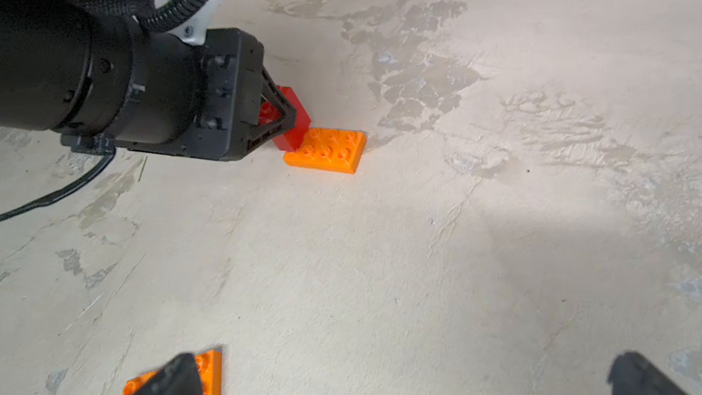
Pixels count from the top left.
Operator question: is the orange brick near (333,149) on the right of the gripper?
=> no
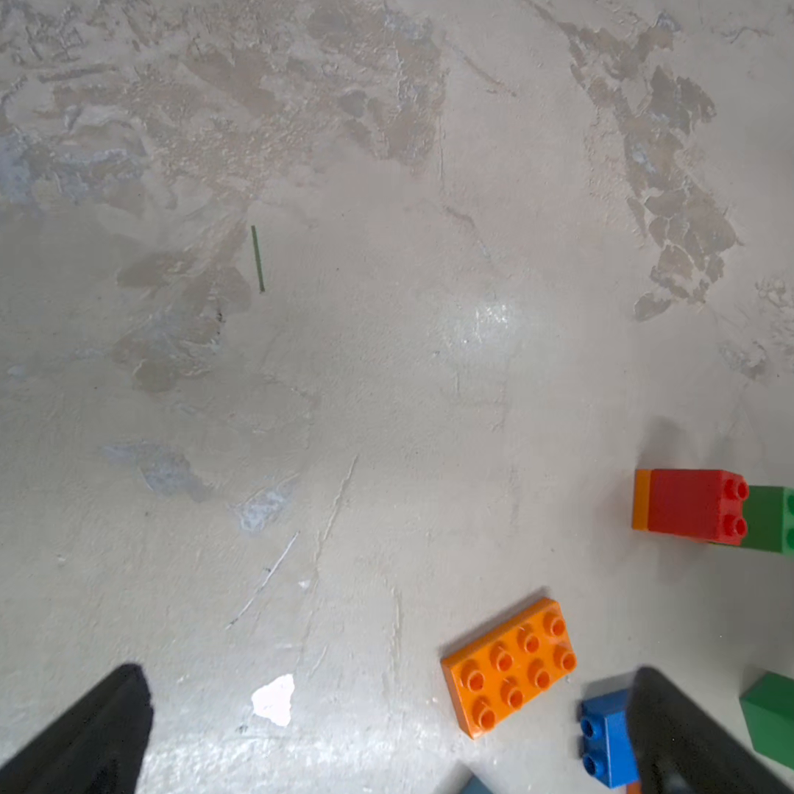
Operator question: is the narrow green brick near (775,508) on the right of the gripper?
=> yes
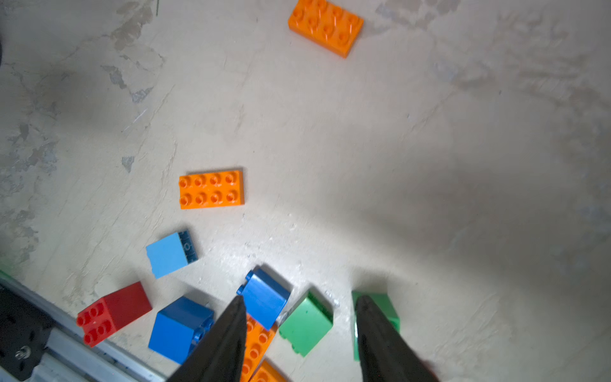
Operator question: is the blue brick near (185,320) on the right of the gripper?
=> no
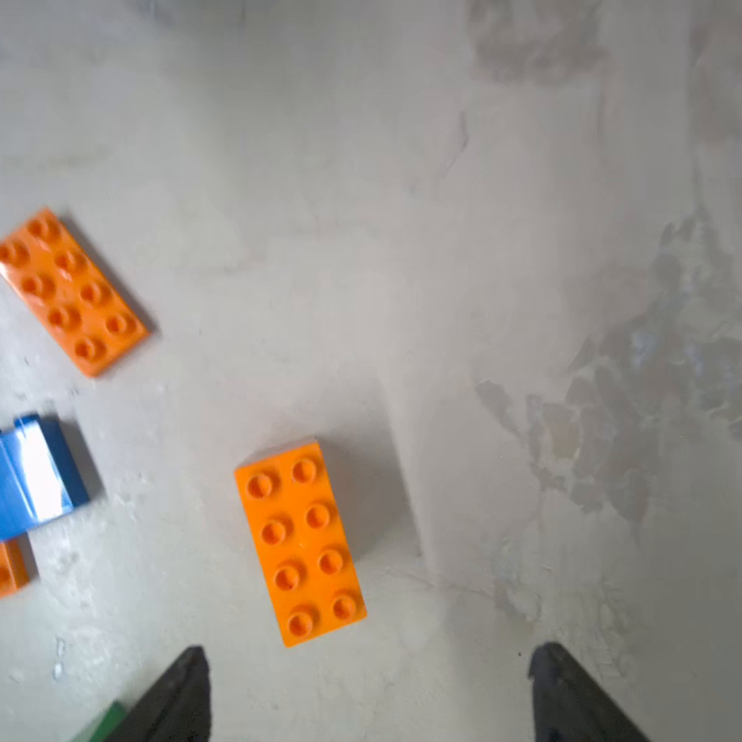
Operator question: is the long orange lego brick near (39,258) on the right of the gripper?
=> no
